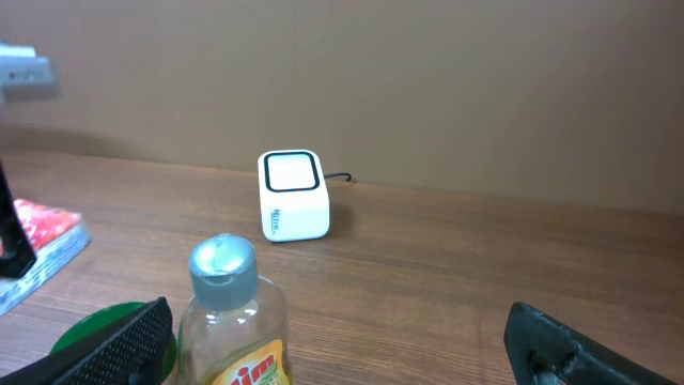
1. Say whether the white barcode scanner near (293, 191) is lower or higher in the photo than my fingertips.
The white barcode scanner near (293, 191) is higher in the photo.
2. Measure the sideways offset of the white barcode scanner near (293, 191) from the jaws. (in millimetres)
Roughly 63 mm left.
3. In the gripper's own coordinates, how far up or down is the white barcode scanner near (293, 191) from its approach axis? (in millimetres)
Go 122 mm down.
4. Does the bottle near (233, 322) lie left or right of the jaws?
For the bottle near (233, 322), it's left.
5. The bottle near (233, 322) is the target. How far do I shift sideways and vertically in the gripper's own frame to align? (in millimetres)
The gripper should go 51 mm left and 57 mm down.
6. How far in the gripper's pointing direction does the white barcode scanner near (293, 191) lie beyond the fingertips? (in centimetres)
Around 35.0 cm to go.
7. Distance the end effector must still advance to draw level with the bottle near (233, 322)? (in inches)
2.2 in.
